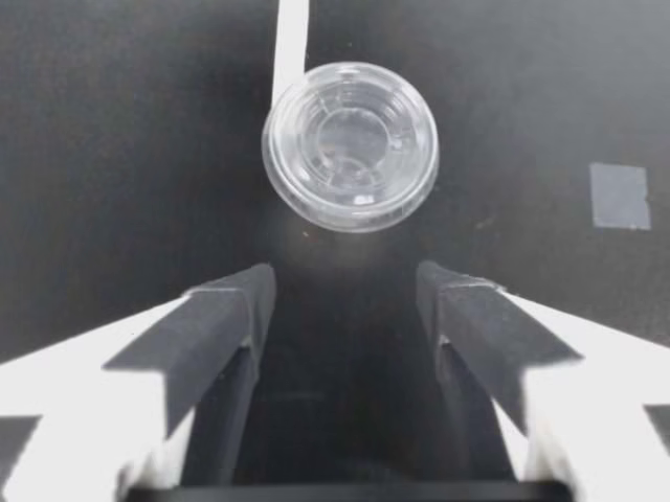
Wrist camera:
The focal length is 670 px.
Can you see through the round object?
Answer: Yes, the round object is see-through.
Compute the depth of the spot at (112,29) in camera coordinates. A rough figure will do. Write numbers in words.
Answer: Two hundred six millimetres.
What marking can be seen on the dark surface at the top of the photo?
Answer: There is a straight white strip running down from the top edge.
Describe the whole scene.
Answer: A clear, round plastic container sits on a dark surface, at the end of a white strip. A small grey square patch lies off to the right. Two gripper fingers in grey and white reach in from the bottom corners, with the space between them open.
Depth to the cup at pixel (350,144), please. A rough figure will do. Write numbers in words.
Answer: One hundred eighty-one millimetres.
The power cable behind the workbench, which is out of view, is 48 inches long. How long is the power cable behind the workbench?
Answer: The power cable is 48 inches long.
